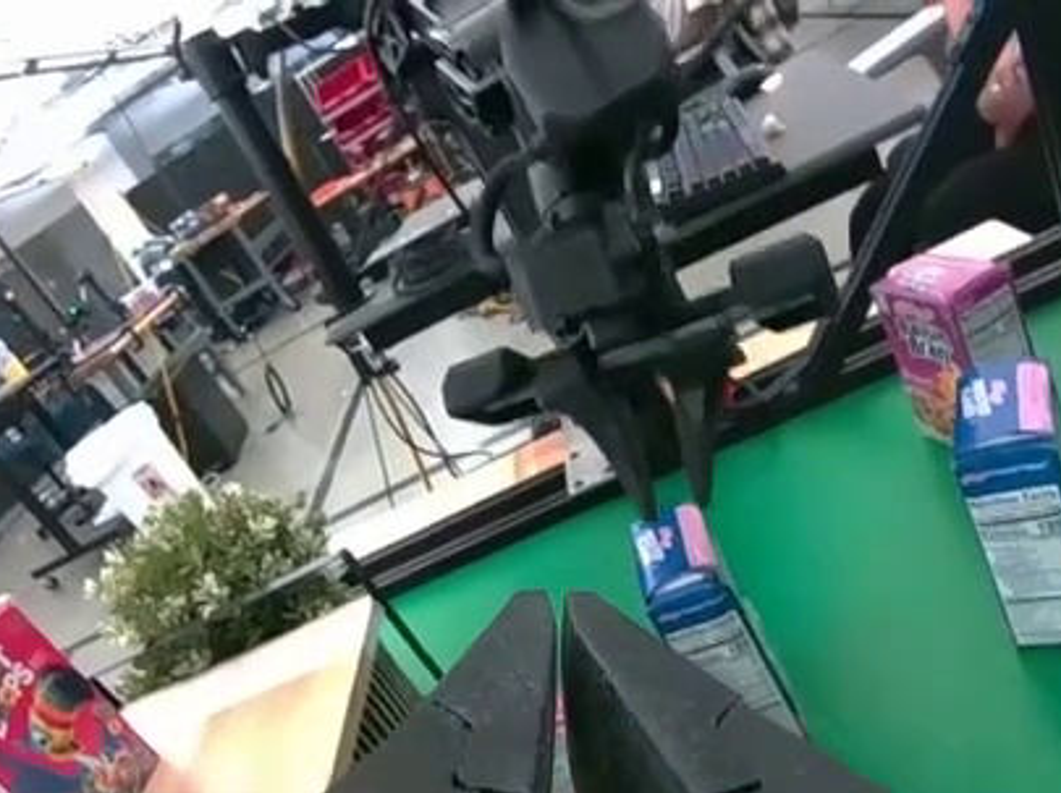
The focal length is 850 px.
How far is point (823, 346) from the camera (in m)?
0.665
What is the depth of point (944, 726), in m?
0.408
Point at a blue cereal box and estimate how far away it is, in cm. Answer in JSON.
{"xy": [1015, 469], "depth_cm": 36.1}
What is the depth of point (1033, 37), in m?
0.551
